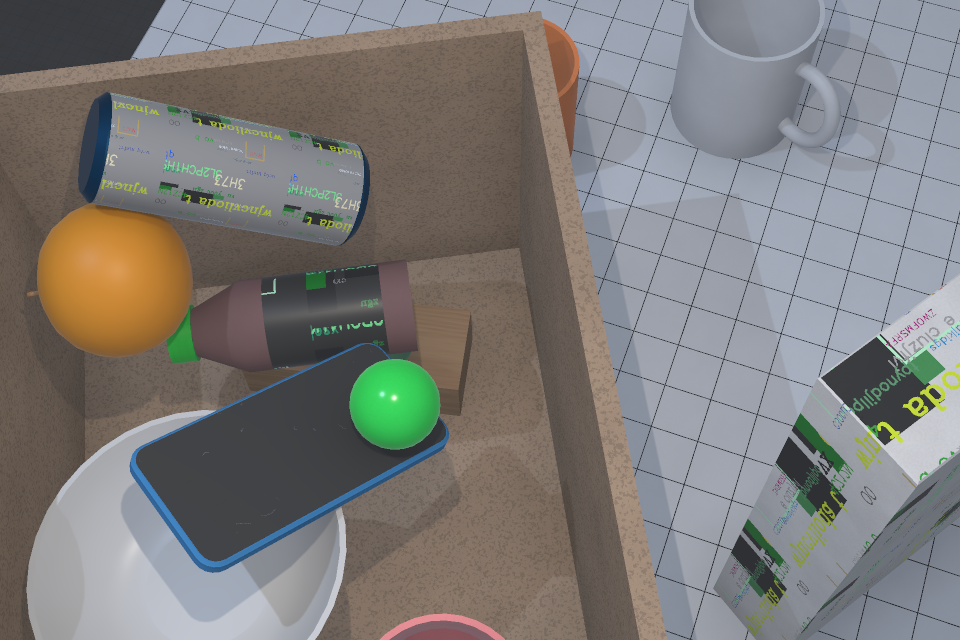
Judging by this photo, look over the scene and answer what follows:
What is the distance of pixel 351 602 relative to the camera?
0.764 metres

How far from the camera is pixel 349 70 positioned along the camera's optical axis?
2.242 ft

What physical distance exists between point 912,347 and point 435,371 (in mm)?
332

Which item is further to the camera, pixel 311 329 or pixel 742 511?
pixel 742 511

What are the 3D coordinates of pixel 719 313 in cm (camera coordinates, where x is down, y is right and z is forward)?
(-0.4, 15.0, 84.8)

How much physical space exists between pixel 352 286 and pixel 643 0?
386 mm

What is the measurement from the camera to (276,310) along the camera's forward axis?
27.13 inches

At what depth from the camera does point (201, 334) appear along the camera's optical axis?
696 millimetres

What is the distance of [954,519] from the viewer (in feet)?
2.530

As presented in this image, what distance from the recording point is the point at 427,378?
63.0 centimetres

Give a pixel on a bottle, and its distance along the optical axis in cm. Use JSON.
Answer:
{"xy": [300, 318], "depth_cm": 68.9}

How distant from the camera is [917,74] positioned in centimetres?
92.8

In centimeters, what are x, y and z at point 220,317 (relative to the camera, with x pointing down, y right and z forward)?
(-0.1, -13.3, 69.2)

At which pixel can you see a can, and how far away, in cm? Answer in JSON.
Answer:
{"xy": [221, 171], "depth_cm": 63.8}

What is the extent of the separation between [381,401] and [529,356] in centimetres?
22.9

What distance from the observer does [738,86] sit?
2.727 feet

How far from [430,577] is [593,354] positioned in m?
0.235

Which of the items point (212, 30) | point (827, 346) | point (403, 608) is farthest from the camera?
point (212, 30)
